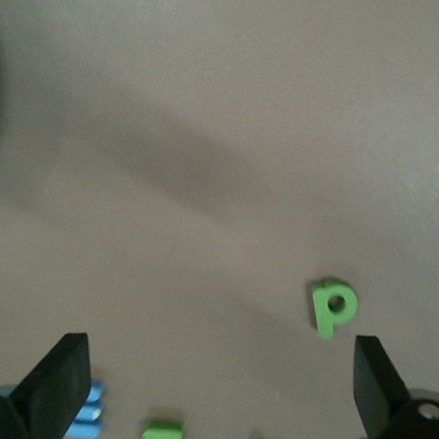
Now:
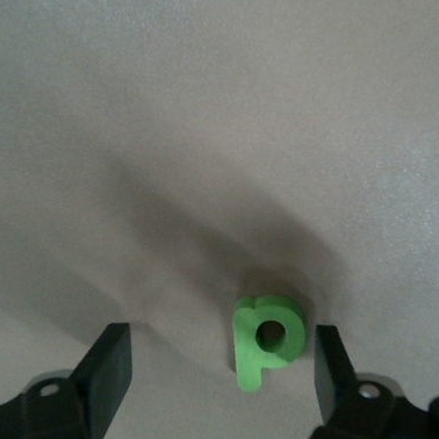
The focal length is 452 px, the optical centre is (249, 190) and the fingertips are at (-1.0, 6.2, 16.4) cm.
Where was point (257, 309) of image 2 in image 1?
[326, 288]
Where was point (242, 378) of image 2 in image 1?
[321, 332]
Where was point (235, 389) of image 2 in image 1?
[317, 339]
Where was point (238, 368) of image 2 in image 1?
[318, 326]
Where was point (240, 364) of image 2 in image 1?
[320, 323]
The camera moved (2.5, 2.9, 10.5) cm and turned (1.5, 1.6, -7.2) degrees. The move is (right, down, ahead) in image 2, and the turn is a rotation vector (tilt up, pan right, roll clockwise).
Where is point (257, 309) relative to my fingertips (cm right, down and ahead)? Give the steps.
In image 1: (326, 288)
Lens distortion: small
Corrected for the turn = (326, 288) rotated by (-1.5, -1.6, 7.2) degrees = (300, 308)
Disparity in x = 300 − 257 = 43 px
Pixels from centre = 300 − 249 = 51 px
Depth = (focal length × move right − pixels from centre × move ahead) / disparity = (452 × 2.5 − 51 × 10.5) / 43 = (1130 − 535.5) / 43 = 594.5 / 43 = 13.8 cm
Right of the camera = (x − centre x) × depth / focal length = (257 − 249) × 13.8 / 452 = 0.2 cm
Down from the camera = (y − centre y) × depth / focal length = (309 − 190) × 13.8 / 452 = 3.6 cm
From the fingertips = (right, down, depth) − fingertips = (0.2, 3.6, 13.8) − (-1.0, 6.2, 16.4) = (1.2, -2.6, -2.6) cm
If I closed now, would that point be between the fingertips? no
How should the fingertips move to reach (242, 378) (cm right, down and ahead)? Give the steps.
In image 1: (321, 332)
Lens distortion: small
Corrected for the turn = (321, 332) rotated by (-1.5, -1.6, 7.2) degrees = (290, 352)
Disparity in x = 290 − 242 = 48 px
Pixels from centre = 290 − 249 = 41 px
Depth = (focal length × move right − pixels from centre × move ahead) / disparity = (452 × 2.5 − 41 × 10.5) / 48 = (1130 − 430.5) / 48 = 699.5 / 48 = 14.6 cm
Right of the camera = (x − centre x) × depth / focal length = (242 − 249) × 14.6 / 452 = -0.2 cm
Down from the camera = (y − centre y) × depth / focal length = (378 − 190) × 14.6 / 452 = 6.1 cm
From the fingertips = (right, down, depth) − fingertips = (-0.2, 6.1, 14.6) − (-1.0, 6.2, 16.4) = (0.8, -0.1, -1.8) cm
If I closed now, would that point be between the fingertips? yes
